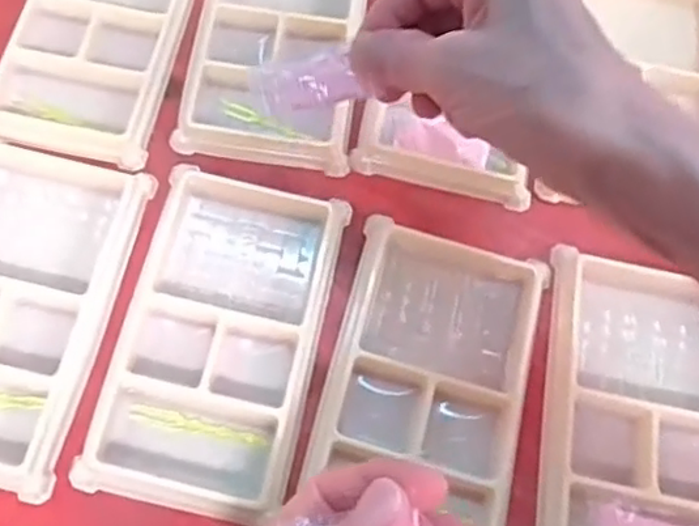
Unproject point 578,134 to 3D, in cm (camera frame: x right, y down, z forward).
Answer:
(6.3, -3.6, 21.5)

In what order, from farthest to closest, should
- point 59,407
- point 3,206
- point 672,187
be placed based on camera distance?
point 3,206 → point 59,407 → point 672,187

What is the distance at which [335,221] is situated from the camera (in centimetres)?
33.0

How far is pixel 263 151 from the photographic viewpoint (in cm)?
34.2

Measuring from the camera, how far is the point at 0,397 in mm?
292

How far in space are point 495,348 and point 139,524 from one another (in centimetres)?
15.7

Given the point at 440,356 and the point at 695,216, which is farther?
the point at 440,356

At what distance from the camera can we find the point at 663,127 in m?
0.22

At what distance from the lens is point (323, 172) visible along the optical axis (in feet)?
1.12

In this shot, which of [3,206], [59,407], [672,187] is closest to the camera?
[672,187]

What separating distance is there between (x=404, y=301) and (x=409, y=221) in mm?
37

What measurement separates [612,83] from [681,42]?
204 mm

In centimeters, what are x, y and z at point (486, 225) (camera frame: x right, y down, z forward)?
(6.1, -1.7, 34.7)

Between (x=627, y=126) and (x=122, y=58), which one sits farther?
(x=122, y=58)

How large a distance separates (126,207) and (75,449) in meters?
0.10

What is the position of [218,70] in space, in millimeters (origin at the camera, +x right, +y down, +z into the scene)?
(-61, -91, 351)

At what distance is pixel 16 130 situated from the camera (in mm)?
330

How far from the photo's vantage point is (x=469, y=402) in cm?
31.0

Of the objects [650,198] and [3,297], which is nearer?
[650,198]

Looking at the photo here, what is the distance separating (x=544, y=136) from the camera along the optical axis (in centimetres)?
22.2

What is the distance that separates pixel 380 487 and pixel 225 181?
6.24 inches

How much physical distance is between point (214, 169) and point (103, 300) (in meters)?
0.08

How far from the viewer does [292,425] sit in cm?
29.4
